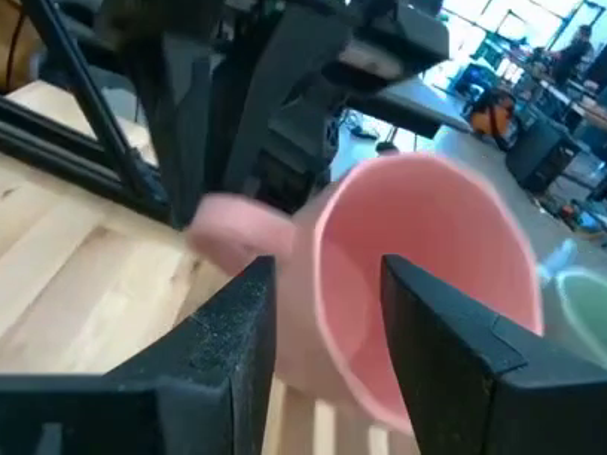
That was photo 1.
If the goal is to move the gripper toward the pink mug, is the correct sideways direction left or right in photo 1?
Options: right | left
right
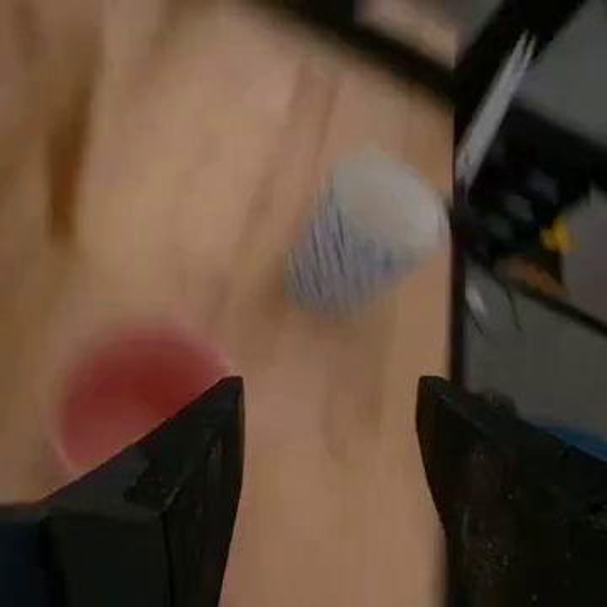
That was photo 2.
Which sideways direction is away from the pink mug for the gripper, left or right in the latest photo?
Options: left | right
right
